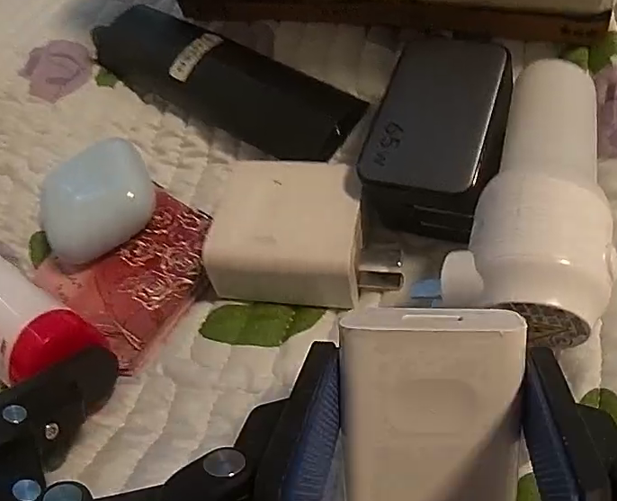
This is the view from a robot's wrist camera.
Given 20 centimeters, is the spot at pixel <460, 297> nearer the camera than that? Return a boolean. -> true
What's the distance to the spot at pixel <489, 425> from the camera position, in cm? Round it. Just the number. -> 10
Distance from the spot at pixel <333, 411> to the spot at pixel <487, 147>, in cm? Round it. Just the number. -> 11
